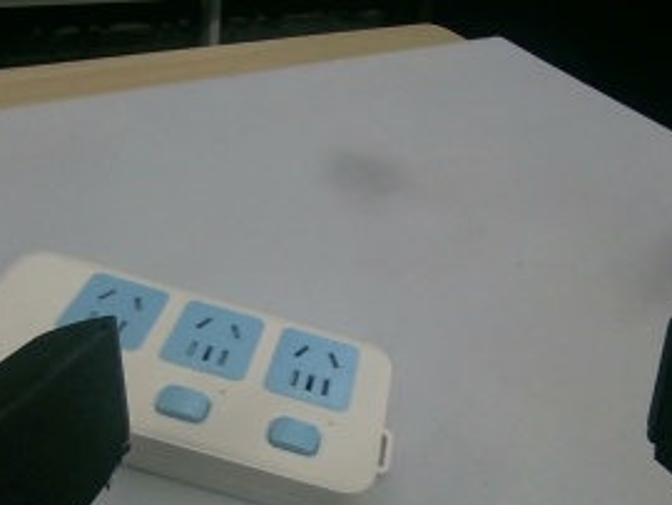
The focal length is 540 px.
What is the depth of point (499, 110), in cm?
50.8
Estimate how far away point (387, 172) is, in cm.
38.9
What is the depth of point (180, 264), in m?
0.283
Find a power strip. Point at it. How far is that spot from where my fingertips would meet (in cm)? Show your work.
Where the fingertips would meet: at (387, 329), depth ≈ 11.2 cm
Power strip: at (260, 391), depth ≈ 20.5 cm
Ahead = object depth - fingertip depth = 20.5 - 11.2 = 9.3 cm
Right of the fingertips ≈ -4.0 cm
Down from the fingertips ≈ 2.9 cm
Total distance = √(ahead² + right² + down²) = √(9.3² + (-4.0)² + 2.9²) = 10.5 cm
